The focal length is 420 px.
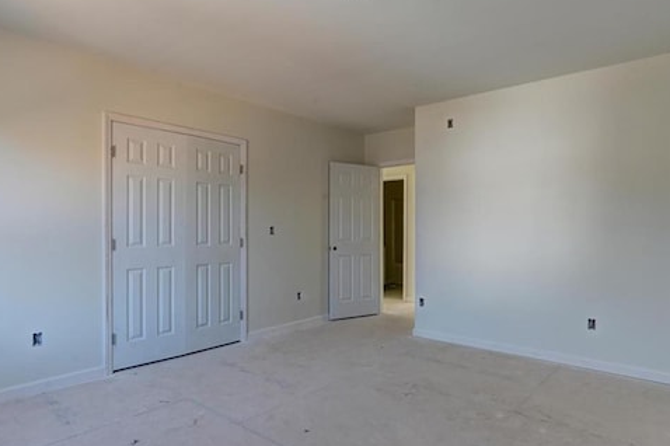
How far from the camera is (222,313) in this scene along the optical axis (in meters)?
4.47

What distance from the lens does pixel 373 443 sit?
2362 mm

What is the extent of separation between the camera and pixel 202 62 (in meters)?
3.58

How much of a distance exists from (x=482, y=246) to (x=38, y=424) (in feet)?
12.5

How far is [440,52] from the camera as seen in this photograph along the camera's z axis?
328cm

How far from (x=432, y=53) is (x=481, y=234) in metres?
1.89

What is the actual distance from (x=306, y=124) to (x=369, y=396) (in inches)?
135

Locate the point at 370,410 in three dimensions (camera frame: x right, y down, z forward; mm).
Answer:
(244, 1253, 2801)

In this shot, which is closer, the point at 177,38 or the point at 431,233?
the point at 177,38

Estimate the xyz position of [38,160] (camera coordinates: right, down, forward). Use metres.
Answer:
(-2.16, -0.45, 3.27)

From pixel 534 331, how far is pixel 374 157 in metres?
3.20

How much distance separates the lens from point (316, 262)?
543 cm

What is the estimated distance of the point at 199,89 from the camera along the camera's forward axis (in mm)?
4258

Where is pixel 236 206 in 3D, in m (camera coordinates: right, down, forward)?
(-1.04, -0.17, 4.62)

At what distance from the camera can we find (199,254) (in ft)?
14.1

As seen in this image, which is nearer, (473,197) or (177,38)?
(177,38)

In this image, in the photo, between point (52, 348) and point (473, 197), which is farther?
point (473, 197)

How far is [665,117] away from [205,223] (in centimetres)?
413

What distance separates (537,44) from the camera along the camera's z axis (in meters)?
3.08

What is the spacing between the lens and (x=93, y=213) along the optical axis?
3.55 metres

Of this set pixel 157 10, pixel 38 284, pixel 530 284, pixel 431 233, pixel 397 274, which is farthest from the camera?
pixel 397 274

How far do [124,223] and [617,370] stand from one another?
4.34 m

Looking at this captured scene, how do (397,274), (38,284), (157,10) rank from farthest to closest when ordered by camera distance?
(397,274) → (38,284) → (157,10)
